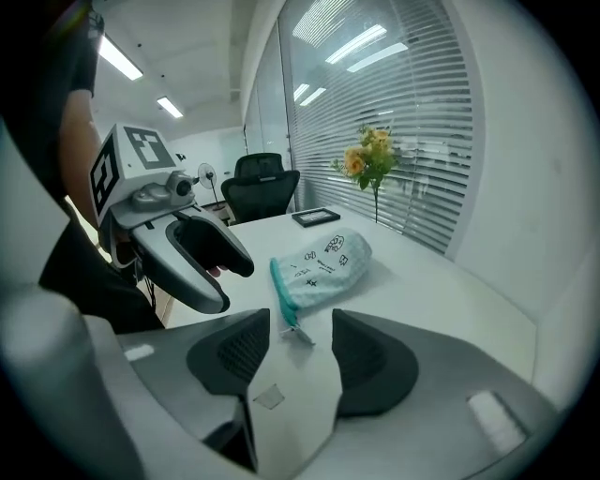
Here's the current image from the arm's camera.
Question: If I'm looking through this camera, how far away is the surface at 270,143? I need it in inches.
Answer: 59.3 in

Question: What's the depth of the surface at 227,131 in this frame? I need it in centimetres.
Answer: 359.6 cm

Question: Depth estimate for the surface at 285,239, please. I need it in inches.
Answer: 16.5 in

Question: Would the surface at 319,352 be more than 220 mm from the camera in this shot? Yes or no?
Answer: no

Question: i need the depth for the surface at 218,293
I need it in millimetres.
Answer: 97 mm

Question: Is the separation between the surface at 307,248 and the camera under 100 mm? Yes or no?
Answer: no

